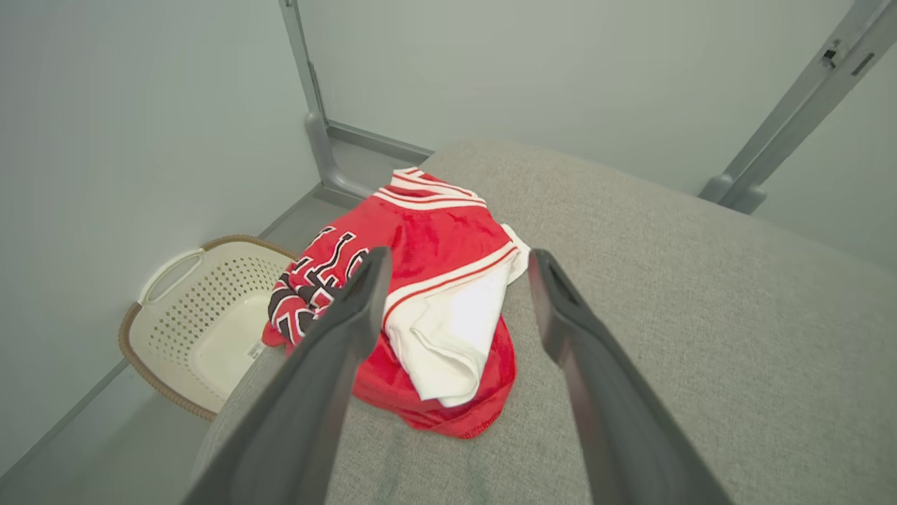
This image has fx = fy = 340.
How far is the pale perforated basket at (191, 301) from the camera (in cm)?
54.3
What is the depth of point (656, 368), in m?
0.264
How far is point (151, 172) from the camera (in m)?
0.438
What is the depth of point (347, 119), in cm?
93.5
